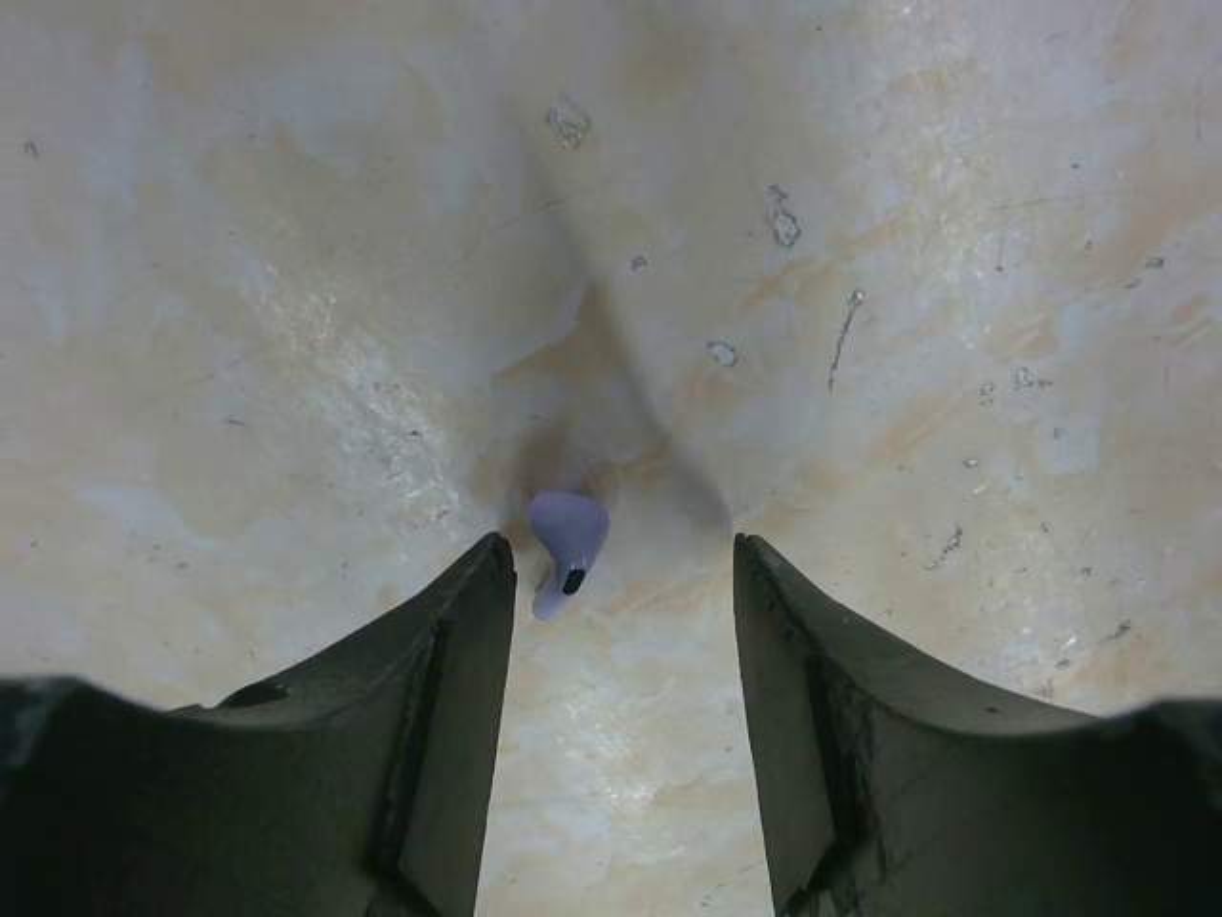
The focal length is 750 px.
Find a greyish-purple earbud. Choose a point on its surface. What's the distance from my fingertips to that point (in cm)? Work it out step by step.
Where the fingertips would meet: at (625, 556), depth ≈ 14.9 cm
Greyish-purple earbud: at (568, 545), depth ≈ 14.9 cm
Forward = object depth - fingertip depth = 14.9 - 14.9 = 0.0 cm
Right of the fingertips ≈ -1.1 cm
Down from the fingertips ≈ -0.2 cm
Total distance = √(forward² + right² + down²) = √(0.0² + (-1.1)² + (-0.2)²) = 1.1 cm
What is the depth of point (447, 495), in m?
0.149
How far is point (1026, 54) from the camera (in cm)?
11.3
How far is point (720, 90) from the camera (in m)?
0.114
